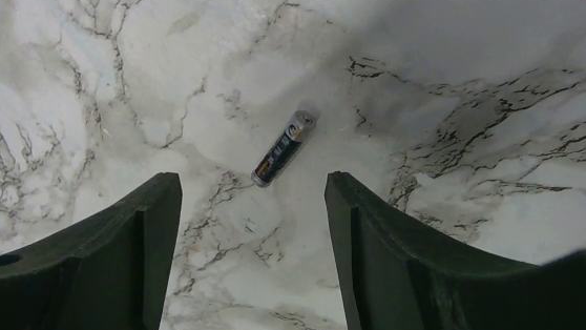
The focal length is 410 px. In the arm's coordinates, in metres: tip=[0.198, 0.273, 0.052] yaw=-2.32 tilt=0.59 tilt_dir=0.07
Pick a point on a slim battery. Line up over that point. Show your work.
Slim battery: pixel (301, 124)
Where the gripper would land: (286, 146)
Gap right in the image: about 0.005 m
Gap up in the image: about 0.010 m
Image right, in the arm's axes = (cos(yaw), sin(yaw)) = (cos(-2.32), sin(-2.32)) = (-0.681, -0.732)
Image up, in the arm's axes = (-sin(yaw), cos(yaw)) = (0.732, -0.681)
Move = gap right * image right + gap up * image up = 0.005 * (-0.681, -0.732) + 0.010 * (0.732, -0.681) = (0.004, -0.010) m
New position = tip + move = (0.198, 0.273) + (0.004, -0.010) = (0.202, 0.263) m
Distance to move = sqrt(0.004^2 + (-0.010)^2) = 0.011 m
Lined up before the move (within 0.02 m)? 0.011 < 0.02, so yes
